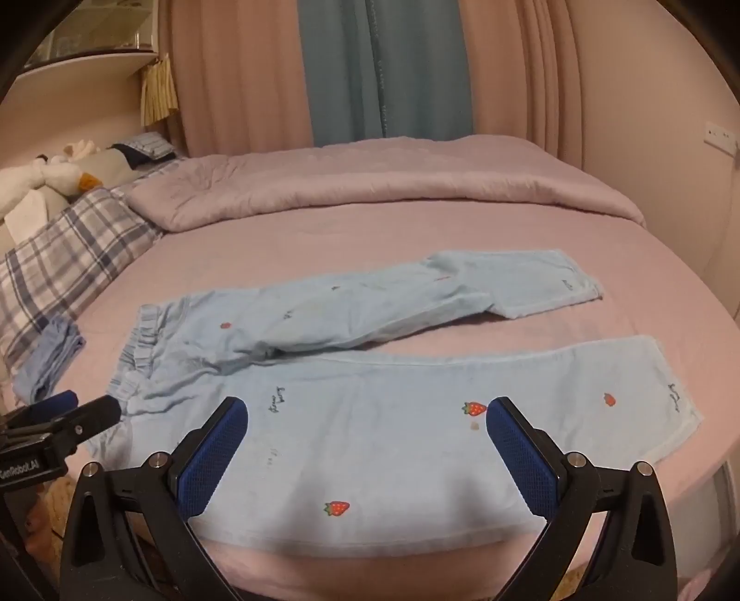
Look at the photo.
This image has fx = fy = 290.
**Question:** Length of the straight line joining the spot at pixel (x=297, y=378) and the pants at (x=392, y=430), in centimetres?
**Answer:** Roughly 11.2 centimetres

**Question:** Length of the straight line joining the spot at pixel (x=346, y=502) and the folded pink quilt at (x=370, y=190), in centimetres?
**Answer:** Roughly 65.7 centimetres

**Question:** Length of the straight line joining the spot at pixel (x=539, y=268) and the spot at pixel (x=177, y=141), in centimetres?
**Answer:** Roughly 181.9 centimetres

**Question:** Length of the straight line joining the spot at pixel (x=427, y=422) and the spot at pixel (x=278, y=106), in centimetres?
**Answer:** Roughly 156.5 centimetres

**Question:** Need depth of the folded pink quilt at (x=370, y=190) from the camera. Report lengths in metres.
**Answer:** Roughly 0.655 metres

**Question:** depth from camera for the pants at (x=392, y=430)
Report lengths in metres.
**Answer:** Roughly 0.221 metres

